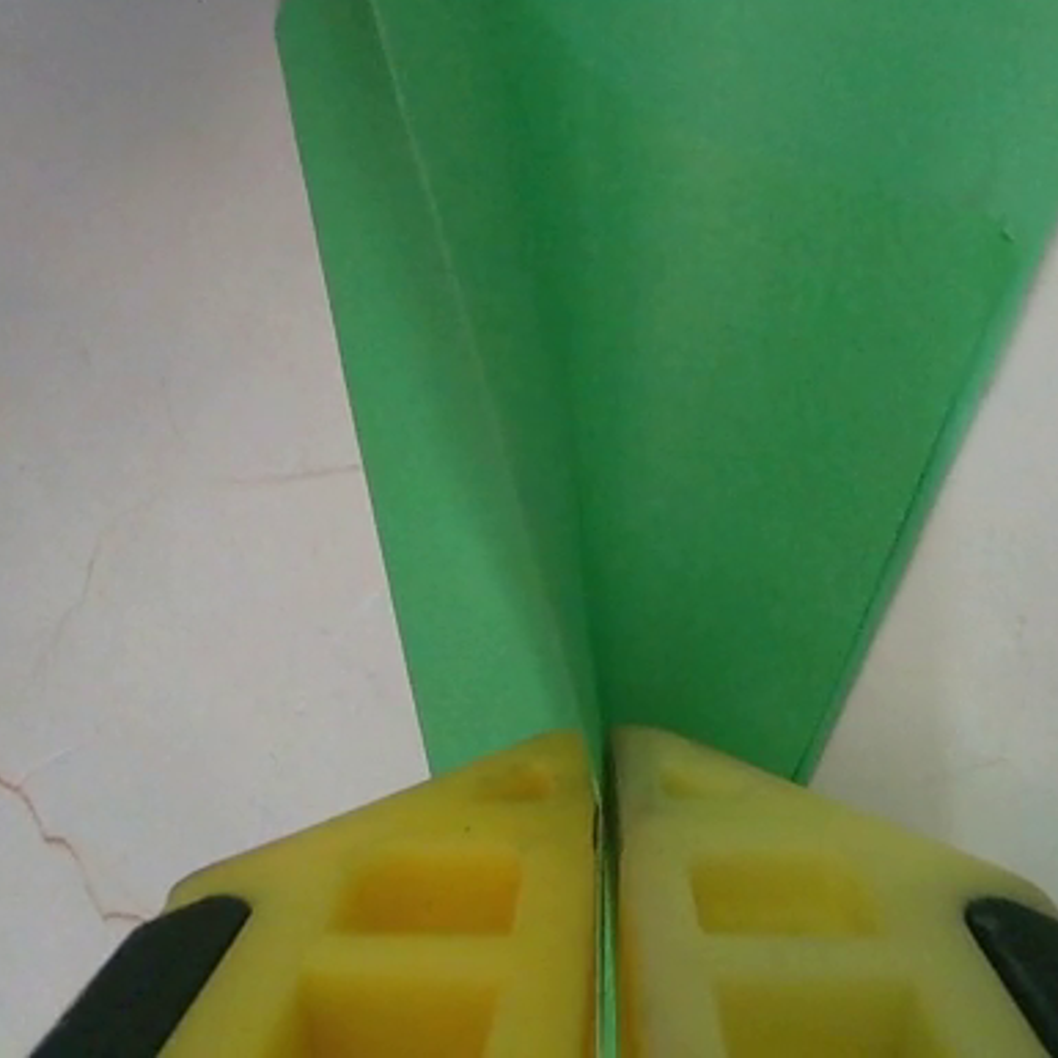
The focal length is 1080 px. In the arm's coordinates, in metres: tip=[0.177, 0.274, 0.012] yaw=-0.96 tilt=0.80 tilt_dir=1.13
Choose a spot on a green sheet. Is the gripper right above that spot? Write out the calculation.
Green sheet: pixel (704, 56)
Where the gripper would land: (631, 780)
Error right in the image ~ 0.009 m
Error up in the image ~ 0.067 m
Image right, in the arm's axes = (cos(yaw), sin(yaw)) = (cos(-0.96), sin(-0.96)) = (0.574, -0.819)
Image up, in the arm's axes = (-sin(yaw), cos(yaw)) = (0.819, 0.574)
Move = error right * image right + error up * image up = 0.009 * (0.574, -0.819) + 0.067 * (0.819, 0.574) = (0.060, 0.031) m
Goal = tip + move = (0.177, 0.274) + (0.060, 0.031) = (0.237, 0.305) m
Length of the move = sqrt(0.060**2 + 0.031**2) = 0.068 m
Lined up (within 0.02 m)? 0.068 >= 0.02, so no
